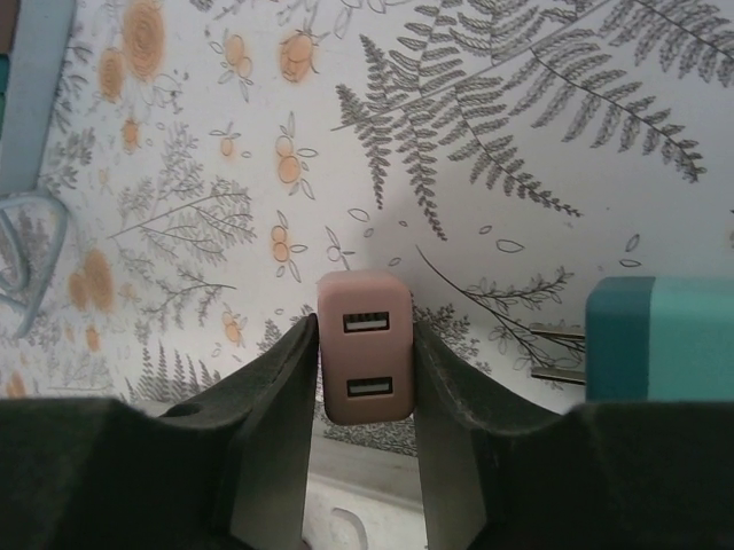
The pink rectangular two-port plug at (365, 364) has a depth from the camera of 12.9 cm.
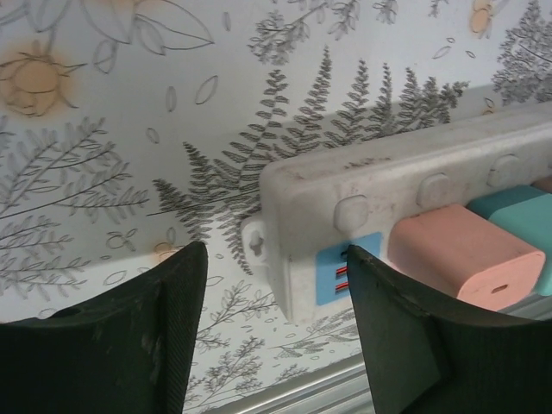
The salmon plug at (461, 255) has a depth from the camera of 12.8 cm.
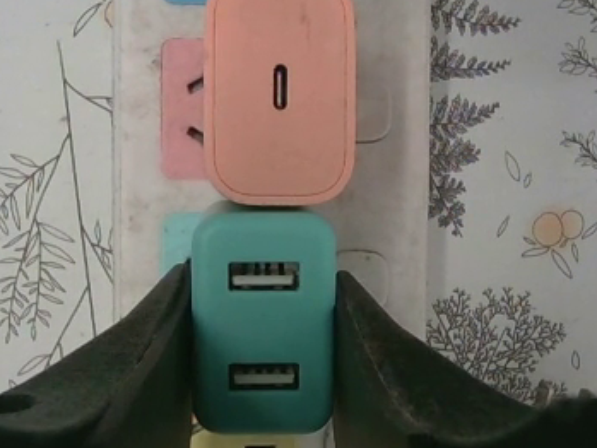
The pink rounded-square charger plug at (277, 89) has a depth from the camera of 12.0 cm.
